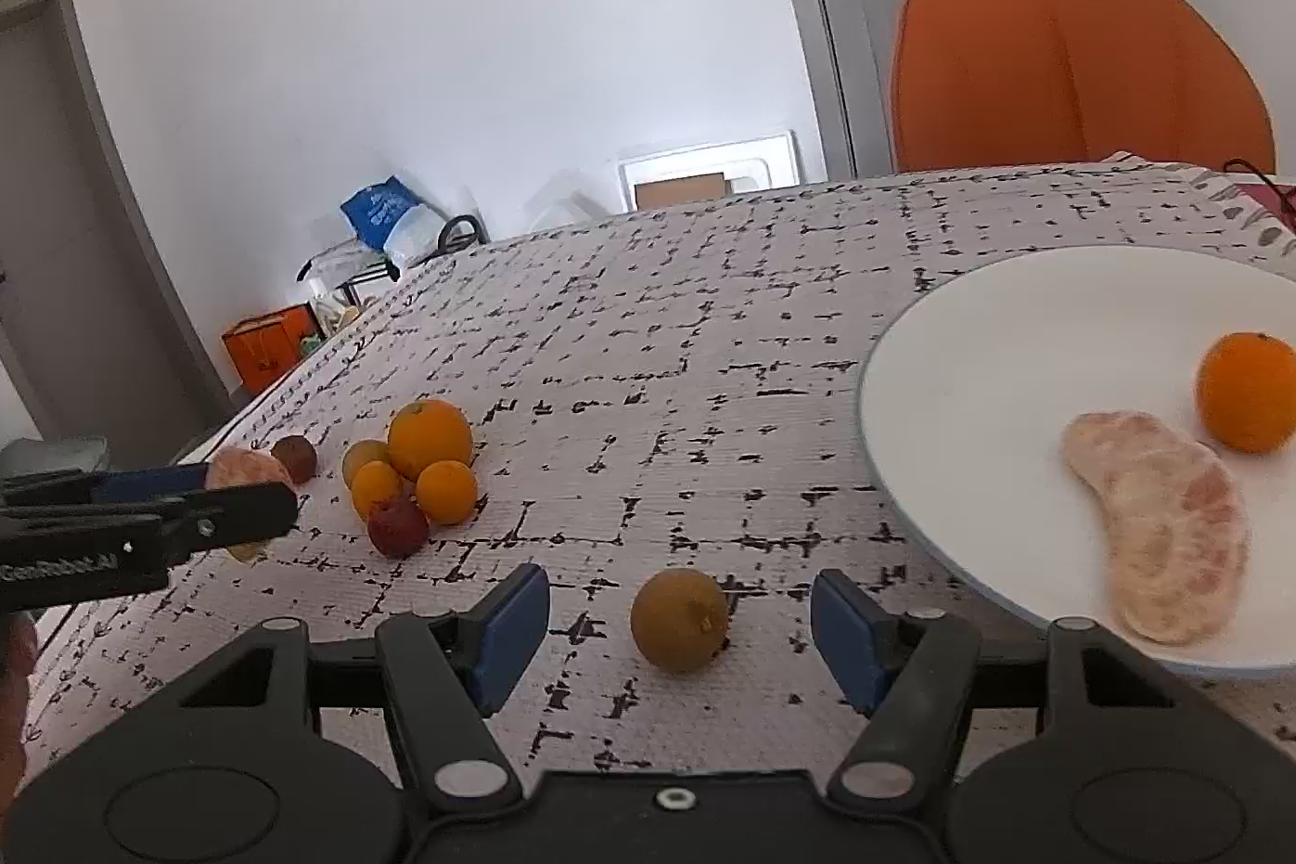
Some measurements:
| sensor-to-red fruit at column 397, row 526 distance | 24 cm. |
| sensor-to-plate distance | 23 cm. |
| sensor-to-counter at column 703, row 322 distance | 34 cm. |
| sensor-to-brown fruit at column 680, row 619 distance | 17 cm. |
